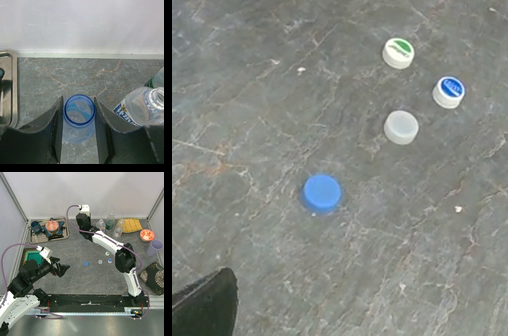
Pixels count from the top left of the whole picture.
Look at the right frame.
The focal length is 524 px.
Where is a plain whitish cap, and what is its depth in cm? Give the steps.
Pixel: (399, 128)
Edges: (384, 128), (417, 128)
Apparent size = 417 − 384 = 33 px
Actual size ≈ 3.2 cm
Depth = focal length × actual size / apparent size = 524 × 3.2 / 33 = 50.8 cm
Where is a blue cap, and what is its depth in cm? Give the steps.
Pixel: (320, 192)
Edges: (307, 179), (335, 207)
Apparent size = √((335 − 307)² + (207 − 179)²) = 40 px
Actual size ≈ 3.5 cm
Depth = focal length × actual size / apparent size = 524 × 3.5 / 40 = 45.9 cm
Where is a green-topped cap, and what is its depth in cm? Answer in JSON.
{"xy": [399, 55], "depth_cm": 54.1}
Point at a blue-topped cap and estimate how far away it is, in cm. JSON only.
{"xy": [449, 91], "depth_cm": 53.4}
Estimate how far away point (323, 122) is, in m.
0.490
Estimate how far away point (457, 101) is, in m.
0.540
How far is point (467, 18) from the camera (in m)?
0.613
